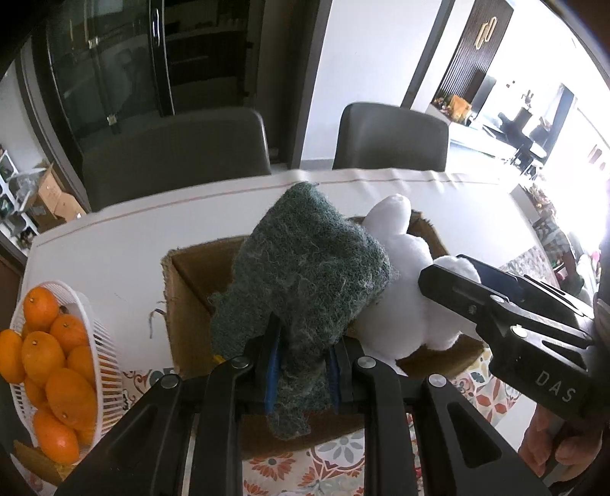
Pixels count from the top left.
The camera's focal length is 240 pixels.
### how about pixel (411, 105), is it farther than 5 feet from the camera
Yes.

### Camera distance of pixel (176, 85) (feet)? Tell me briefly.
Somewhere near 6.3 feet.

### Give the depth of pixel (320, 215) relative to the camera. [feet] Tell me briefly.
0.3 feet or so.

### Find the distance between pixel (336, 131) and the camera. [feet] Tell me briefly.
It's 4.2 feet away.

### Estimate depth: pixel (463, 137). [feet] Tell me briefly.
About 6.3 feet from the camera.

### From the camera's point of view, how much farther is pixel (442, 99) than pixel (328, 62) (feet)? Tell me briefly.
Pixel (442, 99) is 2.9 feet farther back.

